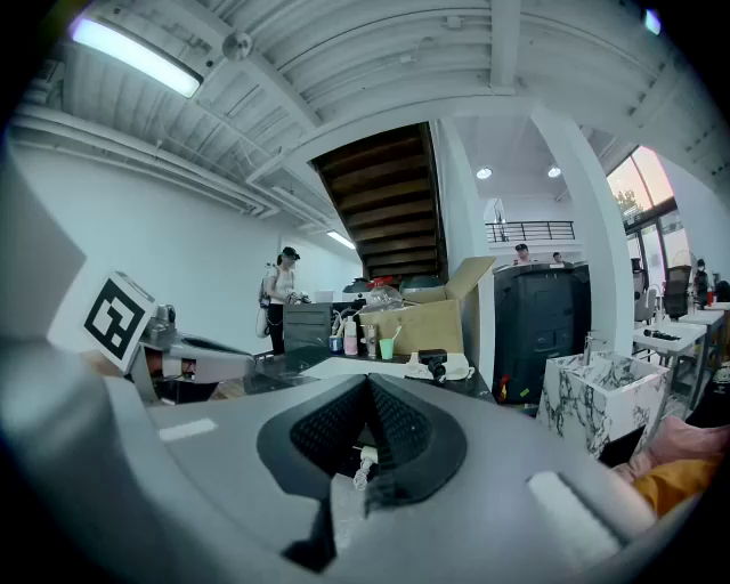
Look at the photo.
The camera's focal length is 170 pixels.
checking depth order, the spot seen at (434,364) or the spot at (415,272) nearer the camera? The spot seen at (434,364)
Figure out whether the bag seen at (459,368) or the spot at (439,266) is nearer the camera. The bag seen at (459,368)
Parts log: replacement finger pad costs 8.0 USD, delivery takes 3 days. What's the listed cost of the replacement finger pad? The replacement finger pad costs 8.0 USD.
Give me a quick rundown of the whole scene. It's a wide fisheye view from a gripper inside a white room with exposed ceiling beams and a dark staircase overhead. A counter ahead holds bottles, a green cup and an open box, with a person in a cap standing behind to the left. On the right there are large dark bins, a basin, some tables and tall windows.
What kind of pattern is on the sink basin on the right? It has dark marble-style veining on a white background.
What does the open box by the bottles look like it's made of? It looks like brown cardboard.
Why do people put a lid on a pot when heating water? A lid traps heat and steam, so the water boils faster.
